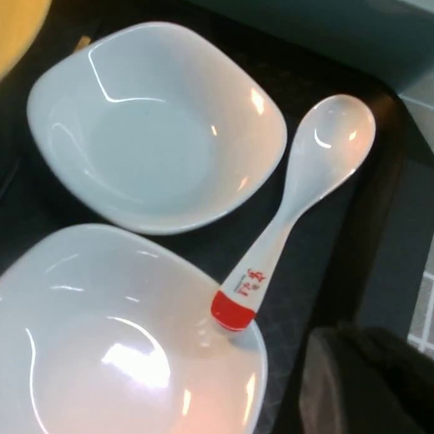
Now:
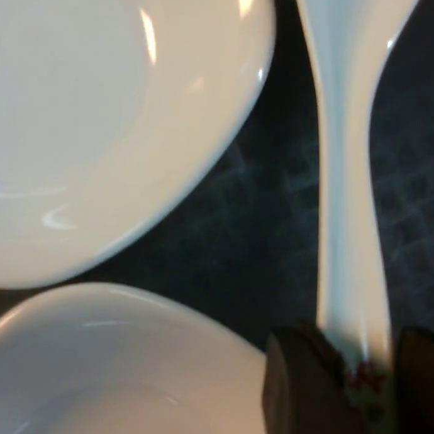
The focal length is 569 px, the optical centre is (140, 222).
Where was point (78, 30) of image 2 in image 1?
[109, 114]
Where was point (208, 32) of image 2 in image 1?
[180, 122]
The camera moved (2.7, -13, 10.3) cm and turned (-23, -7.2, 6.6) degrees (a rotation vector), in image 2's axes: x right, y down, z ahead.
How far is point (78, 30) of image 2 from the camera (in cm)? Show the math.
Match in image 1: (109, 114)
Lens distortion: small
Corrected for the turn = (109, 114) rotated by (23, 7.2, -6.6) degrees = (153, -157)
Shift in y = -157 - 30 = -187 px
Pixels from centre = -157 - 222 = -379 px
Depth = (focal length * move down - pixels from centre * move ahead) / shift = (569 * (-13) - (-379) * 10.3) / (-187) = (-7397 - (-3903.7)) / (-187) = -3493.3 / (-187) = 18.7 cm
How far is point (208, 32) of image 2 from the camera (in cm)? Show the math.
Match in image 1: (180, 122)
Lens distortion: small
Corrected for the turn = (180, 122) rotated by (23, 7.2, -6.6) degrees = (238, -161)
Shift in y = -161 - 32 = -193 px
Pixels from centre = -161 - 222 = -383 px
Depth = (focal length * move down - pixels from centre * move ahead) / shift = (569 * (-13) - (-383) * 10.3) / (-193) = (-7397 - (-3944.9)) / (-193) = -3452.1 / (-193) = 17.9 cm
